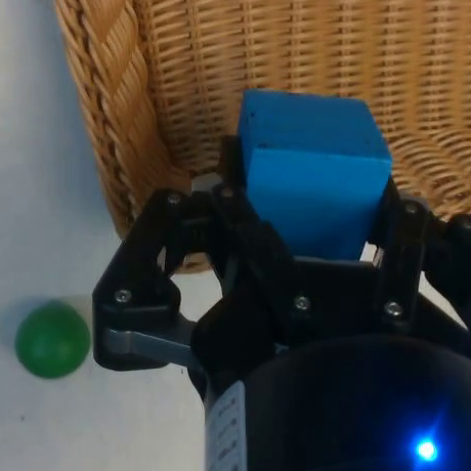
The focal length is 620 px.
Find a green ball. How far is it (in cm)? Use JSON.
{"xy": [52, 342], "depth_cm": 35.9}
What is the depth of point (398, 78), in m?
0.338
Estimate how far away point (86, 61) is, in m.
0.255
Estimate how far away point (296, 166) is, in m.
0.188
